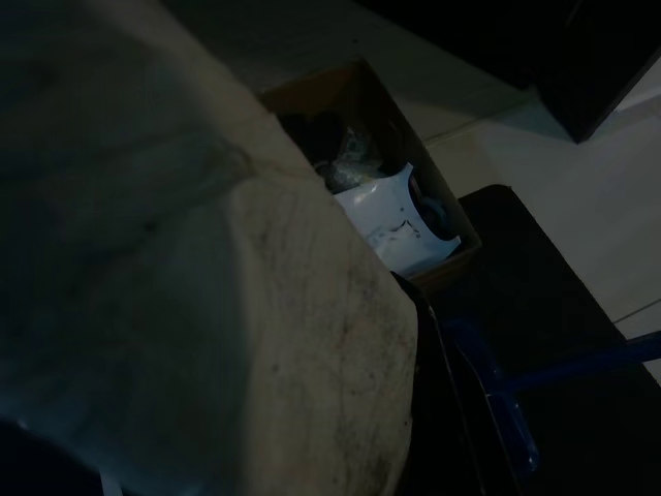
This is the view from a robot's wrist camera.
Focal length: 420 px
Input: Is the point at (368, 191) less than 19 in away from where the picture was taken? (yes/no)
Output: No
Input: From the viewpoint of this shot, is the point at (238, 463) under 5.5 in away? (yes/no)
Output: Yes
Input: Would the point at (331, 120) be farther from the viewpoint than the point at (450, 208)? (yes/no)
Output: Yes
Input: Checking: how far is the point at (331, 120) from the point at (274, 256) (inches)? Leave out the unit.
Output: 33.7
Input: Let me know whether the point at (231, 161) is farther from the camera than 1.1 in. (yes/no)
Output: Yes
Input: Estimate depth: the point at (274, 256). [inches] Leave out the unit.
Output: 2.7
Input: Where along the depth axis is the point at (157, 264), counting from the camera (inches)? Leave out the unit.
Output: 2.2
